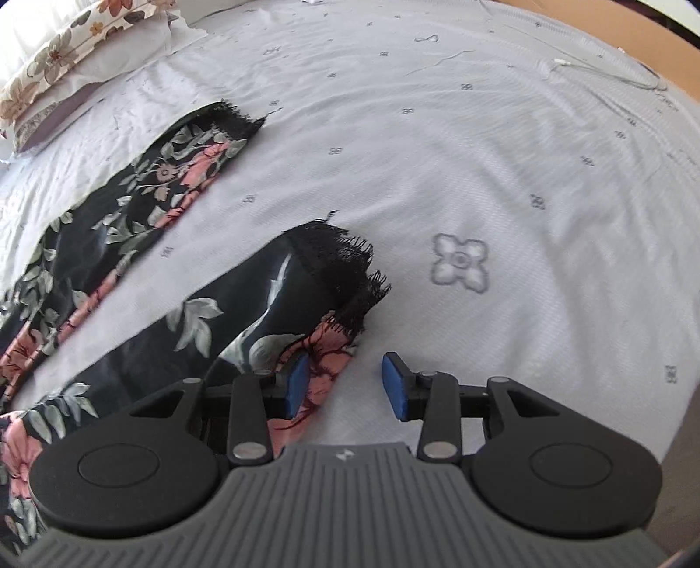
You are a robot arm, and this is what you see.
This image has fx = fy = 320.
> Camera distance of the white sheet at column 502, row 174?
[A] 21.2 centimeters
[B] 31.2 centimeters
[A]
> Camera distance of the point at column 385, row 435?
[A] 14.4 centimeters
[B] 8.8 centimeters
[A]
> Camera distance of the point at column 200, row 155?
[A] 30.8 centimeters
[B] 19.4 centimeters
[A]
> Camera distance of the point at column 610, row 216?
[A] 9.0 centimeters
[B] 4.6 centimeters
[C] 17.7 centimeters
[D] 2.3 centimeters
[C]
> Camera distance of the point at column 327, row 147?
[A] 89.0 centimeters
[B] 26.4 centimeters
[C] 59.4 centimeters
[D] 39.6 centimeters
[B]
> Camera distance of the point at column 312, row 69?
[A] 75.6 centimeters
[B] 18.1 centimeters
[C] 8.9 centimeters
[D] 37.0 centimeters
[D]
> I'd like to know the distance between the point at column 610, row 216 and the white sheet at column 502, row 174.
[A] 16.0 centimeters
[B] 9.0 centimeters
[B]
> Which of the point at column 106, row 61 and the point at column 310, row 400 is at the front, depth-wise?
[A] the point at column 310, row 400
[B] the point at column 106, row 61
[A]
